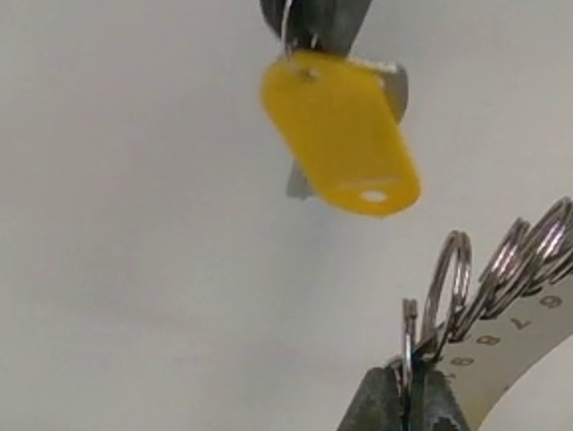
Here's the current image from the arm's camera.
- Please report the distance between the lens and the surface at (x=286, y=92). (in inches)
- Approx. 5.9 inches.
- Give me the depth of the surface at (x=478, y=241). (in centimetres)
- Approx. 31.6 centimetres.
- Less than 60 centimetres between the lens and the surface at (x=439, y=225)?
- Yes.
